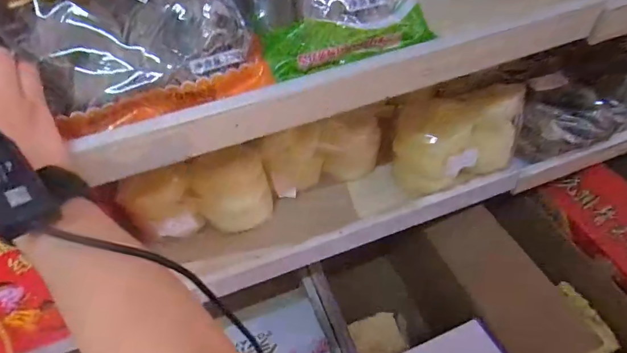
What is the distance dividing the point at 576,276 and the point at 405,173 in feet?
1.175

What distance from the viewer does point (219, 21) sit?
14.37 inches

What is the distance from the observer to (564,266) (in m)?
0.724

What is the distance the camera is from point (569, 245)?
28.49 inches

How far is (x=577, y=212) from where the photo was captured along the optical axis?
0.723 meters

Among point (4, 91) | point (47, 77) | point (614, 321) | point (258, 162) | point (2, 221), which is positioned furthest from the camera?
point (614, 321)

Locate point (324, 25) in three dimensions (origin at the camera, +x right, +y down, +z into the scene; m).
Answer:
(0.010, -0.140, 0.381)

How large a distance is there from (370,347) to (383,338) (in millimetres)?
30

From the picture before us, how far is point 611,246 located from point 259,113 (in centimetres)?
60.8

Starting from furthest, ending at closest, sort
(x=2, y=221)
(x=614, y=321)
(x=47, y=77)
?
(x=614, y=321) > (x=47, y=77) > (x=2, y=221)

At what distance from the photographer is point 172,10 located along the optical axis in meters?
0.352

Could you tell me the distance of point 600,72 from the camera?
0.615m

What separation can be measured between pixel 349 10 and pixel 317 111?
0.333ft

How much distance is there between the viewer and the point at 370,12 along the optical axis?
39.7 cm

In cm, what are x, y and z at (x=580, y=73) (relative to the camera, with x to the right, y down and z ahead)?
(40.5, -15.6, 62.6)

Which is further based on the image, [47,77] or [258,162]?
[258,162]

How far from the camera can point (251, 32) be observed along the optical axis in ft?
1.260

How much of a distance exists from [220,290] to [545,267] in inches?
23.63

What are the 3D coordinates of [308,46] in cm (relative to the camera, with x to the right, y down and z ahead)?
(-0.5, -12.0, 38.2)

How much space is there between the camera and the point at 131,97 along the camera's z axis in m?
0.346

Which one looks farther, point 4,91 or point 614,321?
point 614,321

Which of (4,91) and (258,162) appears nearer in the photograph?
(4,91)

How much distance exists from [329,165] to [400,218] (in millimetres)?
128
